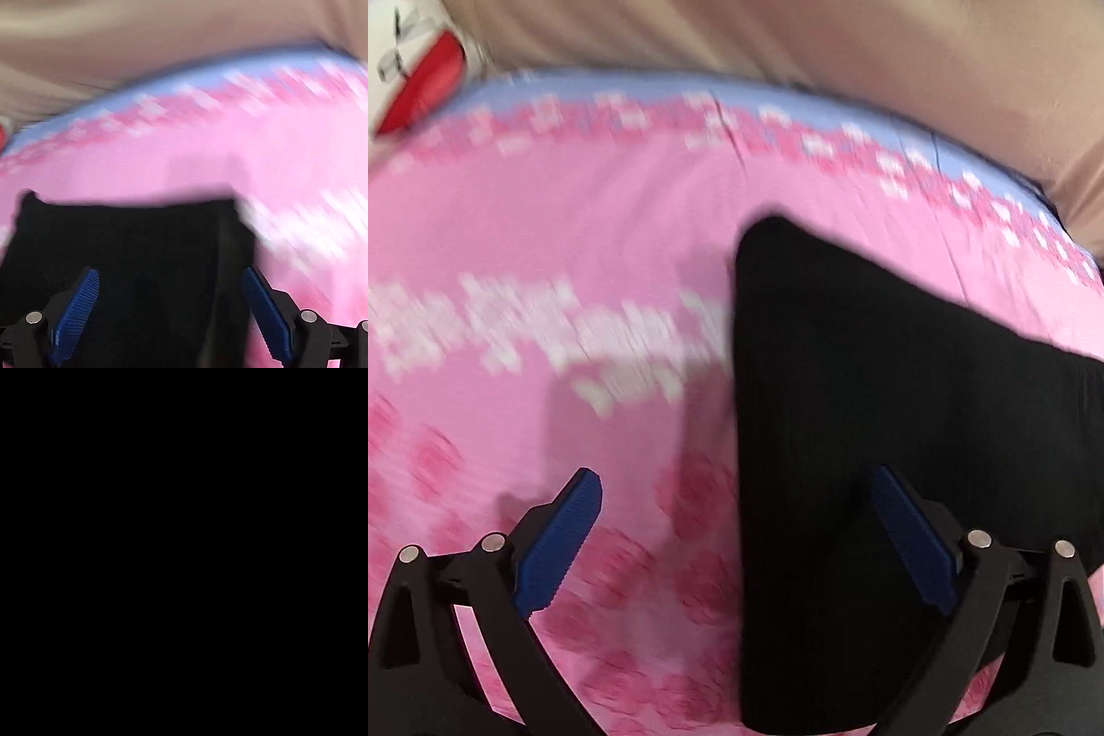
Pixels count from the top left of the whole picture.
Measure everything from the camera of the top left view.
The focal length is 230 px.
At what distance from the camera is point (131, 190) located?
0.289 meters

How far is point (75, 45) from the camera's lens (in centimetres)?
37.2

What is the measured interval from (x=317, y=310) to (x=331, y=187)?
0.126 metres

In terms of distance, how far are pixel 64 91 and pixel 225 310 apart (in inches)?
24.31

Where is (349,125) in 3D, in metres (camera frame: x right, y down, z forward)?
(0.231, -0.089, 0.254)

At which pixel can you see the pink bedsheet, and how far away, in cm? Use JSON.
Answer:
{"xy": [337, 192], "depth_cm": 19.8}

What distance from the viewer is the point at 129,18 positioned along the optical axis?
32.8 centimetres

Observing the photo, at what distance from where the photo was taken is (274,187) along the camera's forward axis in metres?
0.226

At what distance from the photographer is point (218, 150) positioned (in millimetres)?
288

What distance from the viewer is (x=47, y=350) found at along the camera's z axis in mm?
50

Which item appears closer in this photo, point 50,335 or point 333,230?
point 50,335

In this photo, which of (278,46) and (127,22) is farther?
(278,46)

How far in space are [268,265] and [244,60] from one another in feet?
1.407

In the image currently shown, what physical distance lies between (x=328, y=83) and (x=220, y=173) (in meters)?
0.288

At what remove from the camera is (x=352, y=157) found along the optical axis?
219 mm

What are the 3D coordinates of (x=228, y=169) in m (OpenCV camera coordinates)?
(0.052, -0.017, 0.262)

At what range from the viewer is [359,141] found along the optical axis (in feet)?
0.758

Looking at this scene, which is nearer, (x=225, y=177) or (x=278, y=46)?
(x=225, y=177)
